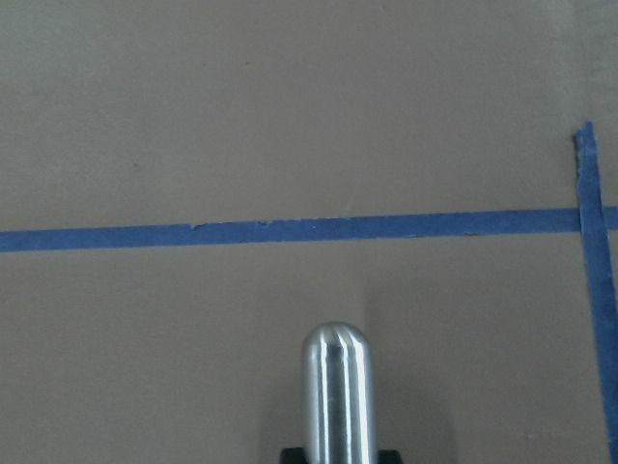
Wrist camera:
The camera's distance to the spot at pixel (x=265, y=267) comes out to 195 millimeters.
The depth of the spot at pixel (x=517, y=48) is 197 millimeters.
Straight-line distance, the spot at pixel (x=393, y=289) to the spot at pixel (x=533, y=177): 75 millimeters.
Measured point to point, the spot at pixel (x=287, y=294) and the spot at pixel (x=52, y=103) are 152 millimeters apart.
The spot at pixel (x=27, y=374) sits 200 millimeters from the camera.
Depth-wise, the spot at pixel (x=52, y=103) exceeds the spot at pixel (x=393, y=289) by 37 millimeters.
